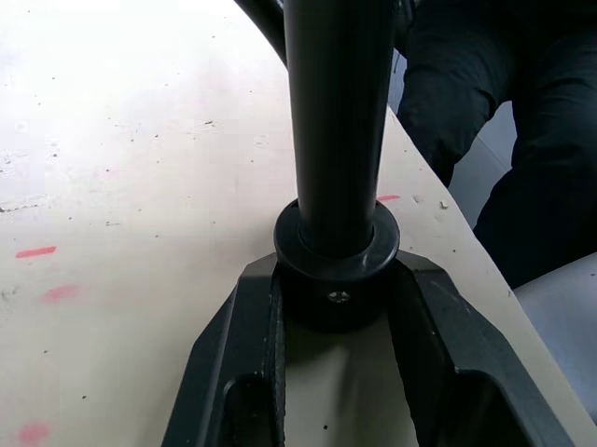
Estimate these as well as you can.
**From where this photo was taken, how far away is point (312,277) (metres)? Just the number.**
0.076

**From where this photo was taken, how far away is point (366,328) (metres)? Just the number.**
0.094

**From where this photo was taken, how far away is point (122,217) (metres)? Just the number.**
0.118

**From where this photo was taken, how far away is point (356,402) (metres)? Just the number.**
0.083

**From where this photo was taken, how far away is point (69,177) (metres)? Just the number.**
0.131

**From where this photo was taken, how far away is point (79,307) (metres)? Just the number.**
0.097

